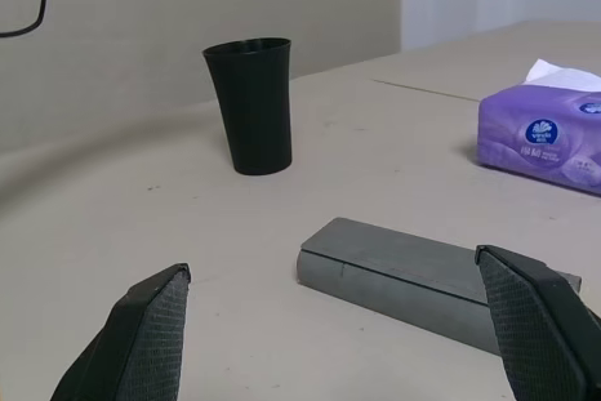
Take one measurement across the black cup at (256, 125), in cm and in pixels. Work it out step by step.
Real size ≈ 13.5 cm
Edge pixels: (245, 40), (263, 174)
Apparent size = sqrt((263 - 245)^2 + (174 - 40)^2) = 135 px
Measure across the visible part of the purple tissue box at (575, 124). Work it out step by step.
Real size ≈ 7.8 cm
Edge pixels: (572, 187), (577, 90)
Apparent size = sqrt((577 - 572)^2 + (187 - 90)^2) = 97 px
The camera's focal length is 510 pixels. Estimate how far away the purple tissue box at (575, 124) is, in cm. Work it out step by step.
Depth = focal length * real size / apparent size = 510 * 7.8 / 97 = 41.0 cm
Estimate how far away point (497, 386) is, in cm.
25.0
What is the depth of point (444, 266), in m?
0.292
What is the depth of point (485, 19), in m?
1.257
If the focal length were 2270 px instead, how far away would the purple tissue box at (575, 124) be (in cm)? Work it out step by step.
Depth = focal length * real size / apparent size = 2270 * 7.8 / 97 = 182.5 cm
